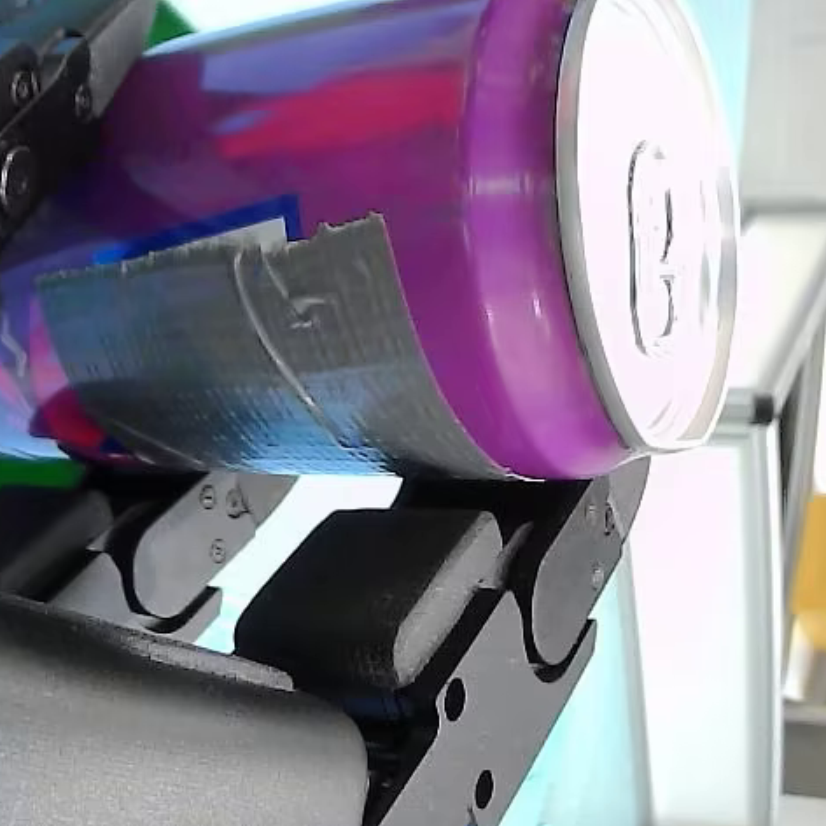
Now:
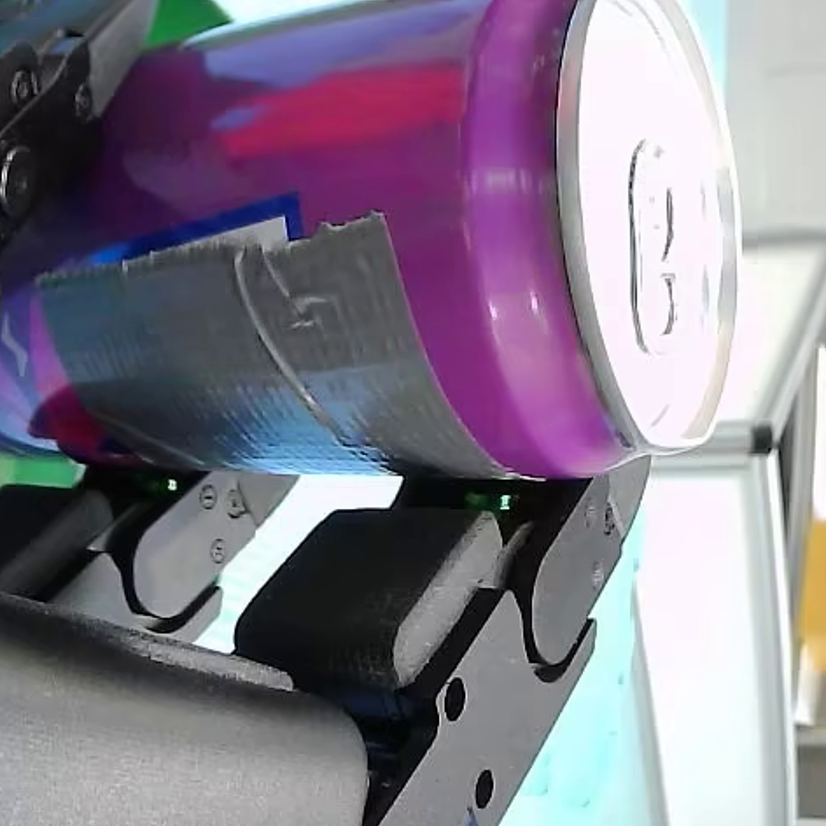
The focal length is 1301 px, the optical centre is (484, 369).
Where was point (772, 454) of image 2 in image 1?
[773, 425]
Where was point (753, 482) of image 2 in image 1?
[752, 454]
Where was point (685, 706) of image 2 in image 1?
[673, 674]
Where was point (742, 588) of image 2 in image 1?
[736, 559]
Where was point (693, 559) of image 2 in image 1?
[689, 526]
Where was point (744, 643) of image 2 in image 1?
[736, 614]
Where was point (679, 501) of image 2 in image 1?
[677, 467]
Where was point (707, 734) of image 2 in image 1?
[695, 704]
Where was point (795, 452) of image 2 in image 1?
[797, 424]
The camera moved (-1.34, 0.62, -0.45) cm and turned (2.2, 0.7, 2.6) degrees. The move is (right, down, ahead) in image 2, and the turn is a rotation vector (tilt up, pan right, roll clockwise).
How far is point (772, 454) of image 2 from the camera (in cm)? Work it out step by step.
In image 1: (773, 425)
Lens distortion: too large to triangulate
Depth: about 129.9 cm
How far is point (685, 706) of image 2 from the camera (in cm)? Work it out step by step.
In image 1: (673, 674)
Lens distortion: too large to triangulate
Depth: about 134.9 cm
